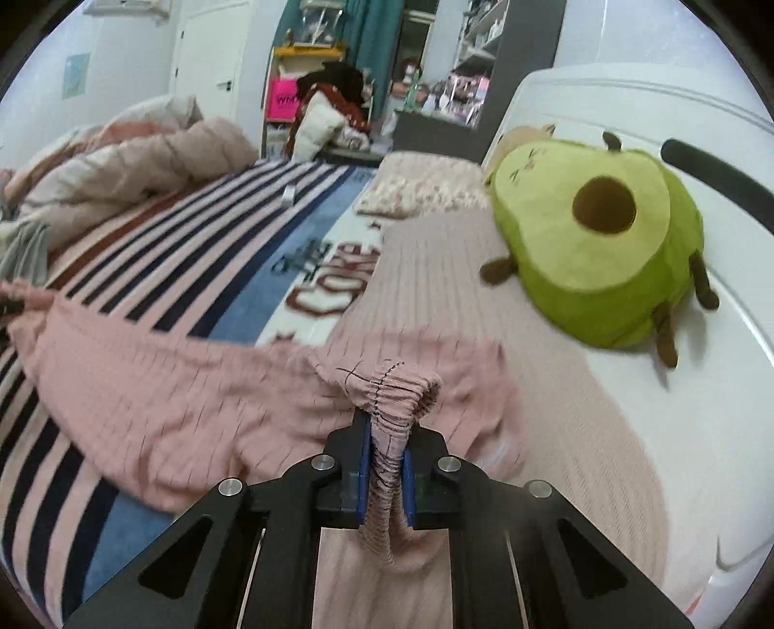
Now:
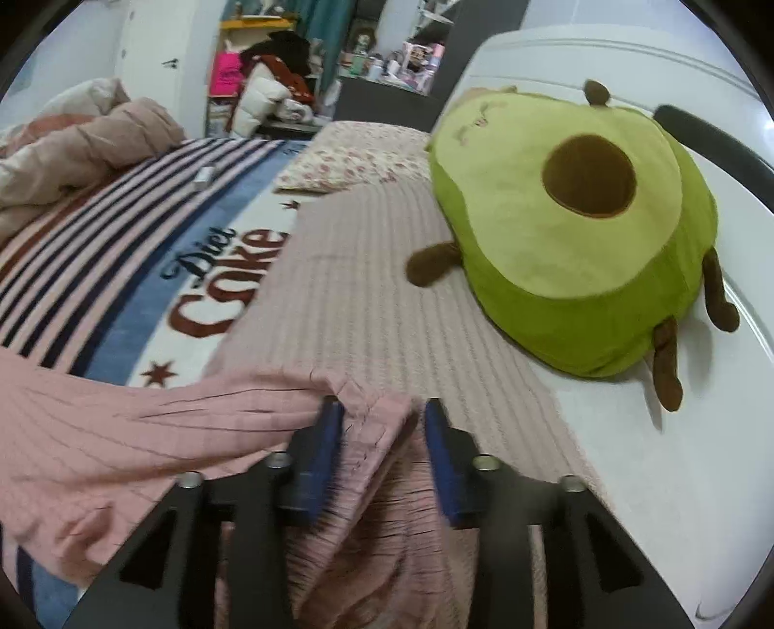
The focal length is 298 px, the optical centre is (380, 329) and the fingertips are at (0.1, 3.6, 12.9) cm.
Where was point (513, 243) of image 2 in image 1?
[553, 254]
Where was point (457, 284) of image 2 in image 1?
[516, 284]
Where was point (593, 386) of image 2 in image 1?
[611, 353]
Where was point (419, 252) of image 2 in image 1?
[487, 262]
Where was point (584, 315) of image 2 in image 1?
[602, 302]
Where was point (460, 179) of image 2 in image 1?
[515, 210]
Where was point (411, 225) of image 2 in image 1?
[479, 244]
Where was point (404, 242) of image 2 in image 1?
[476, 255]
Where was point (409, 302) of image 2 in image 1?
[484, 295]
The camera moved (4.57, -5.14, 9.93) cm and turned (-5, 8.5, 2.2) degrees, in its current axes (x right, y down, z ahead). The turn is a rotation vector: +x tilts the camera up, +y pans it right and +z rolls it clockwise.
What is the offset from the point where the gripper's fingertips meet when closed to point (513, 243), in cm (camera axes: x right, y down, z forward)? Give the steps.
Match in image 1: (553, 254)
Lens distortion: too large to triangulate
Depth ~ 21.7 cm
Right of the camera ~ 10.7 cm
Down from the camera ~ -6.9 cm
Offset = (right, down, depth) - fingertips = (10.7, -6.9, 21.7) - (0.1, 3.6, 12.9) = (10.6, -10.5, 8.8) cm
Between the fingers? no
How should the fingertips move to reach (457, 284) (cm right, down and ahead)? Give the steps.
Match in image 1: (516, 284)
Lens distortion: too large to triangulate
Depth ~ 27.3 cm
Right of the camera ~ 7.3 cm
Down from the camera ~ -4.2 cm
Offset = (right, down, depth) - fingertips = (7.3, -4.2, 27.3) - (0.1, 3.6, 12.9) = (7.2, -7.8, 14.4) cm
Between the fingers? no
